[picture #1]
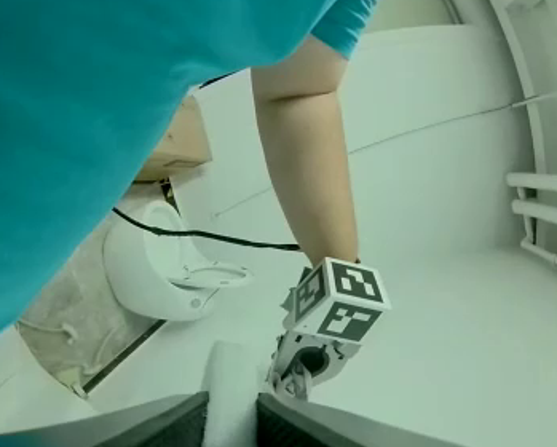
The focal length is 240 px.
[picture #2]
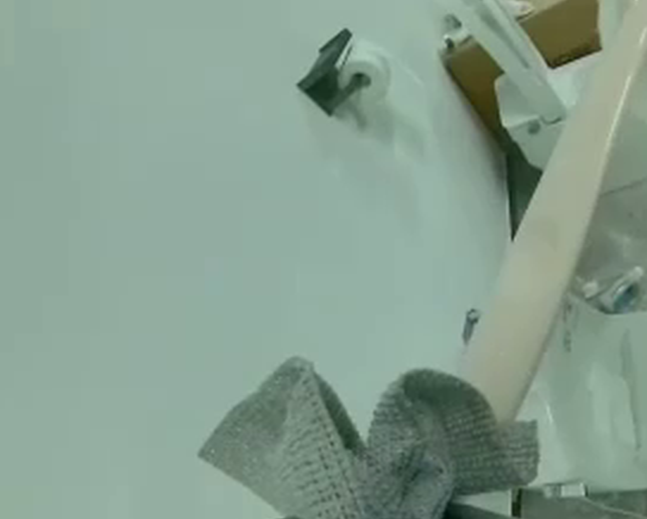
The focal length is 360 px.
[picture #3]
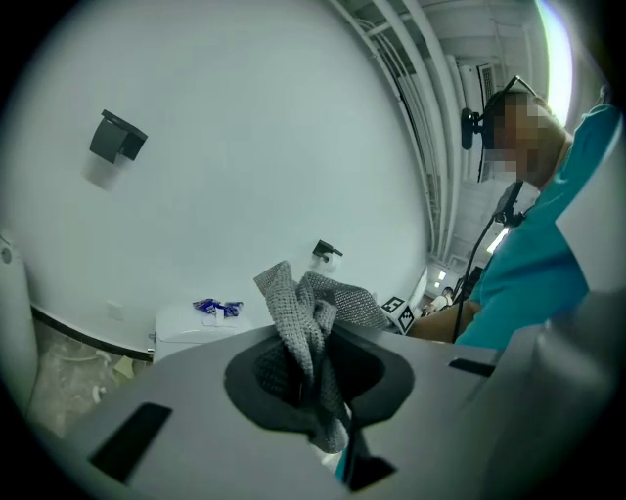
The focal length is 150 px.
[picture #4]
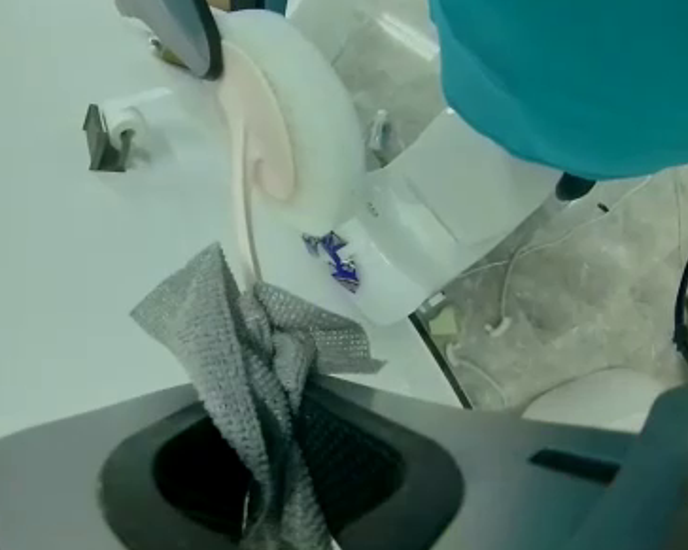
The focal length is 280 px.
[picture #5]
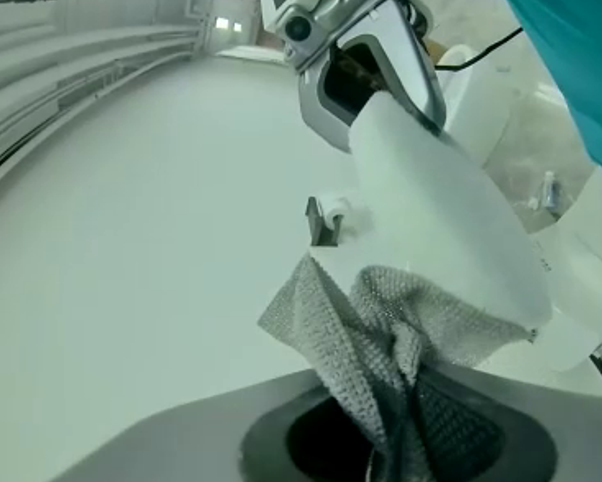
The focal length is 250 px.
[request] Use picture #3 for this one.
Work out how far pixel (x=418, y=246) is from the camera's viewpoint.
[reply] 239.9 cm
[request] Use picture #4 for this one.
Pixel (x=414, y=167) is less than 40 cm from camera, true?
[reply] Nope
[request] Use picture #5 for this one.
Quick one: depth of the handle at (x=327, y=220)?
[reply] 86.5 cm
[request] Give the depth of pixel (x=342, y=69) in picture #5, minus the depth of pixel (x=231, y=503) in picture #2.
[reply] -24.9 cm
